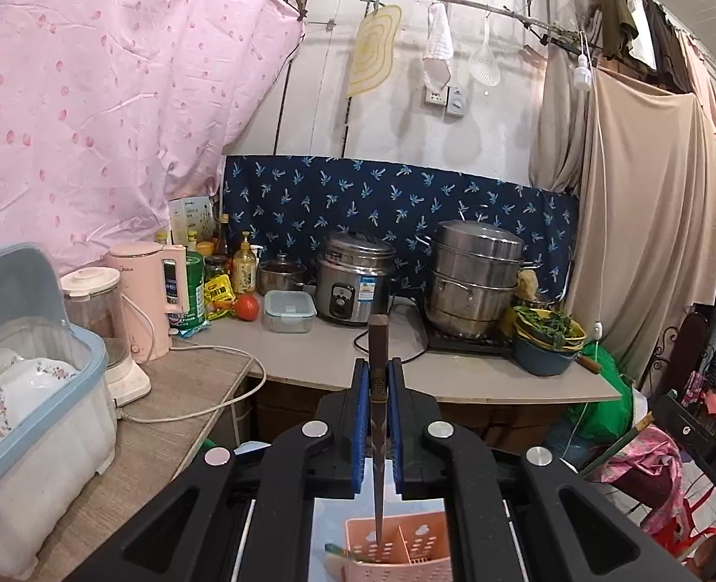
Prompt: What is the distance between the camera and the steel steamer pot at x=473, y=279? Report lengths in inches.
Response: 33.0 in

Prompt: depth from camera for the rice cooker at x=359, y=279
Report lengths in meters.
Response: 0.938 m

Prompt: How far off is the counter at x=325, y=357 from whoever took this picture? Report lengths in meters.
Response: 0.803 m

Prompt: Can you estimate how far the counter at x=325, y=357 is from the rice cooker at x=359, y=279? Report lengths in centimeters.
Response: 25.9 cm

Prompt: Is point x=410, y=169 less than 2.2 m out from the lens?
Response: Yes

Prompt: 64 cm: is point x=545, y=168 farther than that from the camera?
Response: Yes

